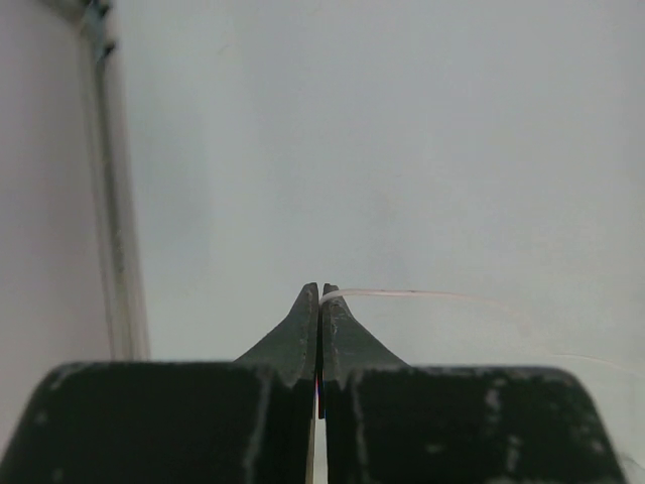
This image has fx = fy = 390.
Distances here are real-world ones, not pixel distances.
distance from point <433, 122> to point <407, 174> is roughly 0.043 meters
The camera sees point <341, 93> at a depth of 0.289 meters.
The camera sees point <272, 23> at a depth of 0.284 meters.
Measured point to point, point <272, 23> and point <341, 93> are 0.070 meters apart.
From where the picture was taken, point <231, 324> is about 0.304 meters away.
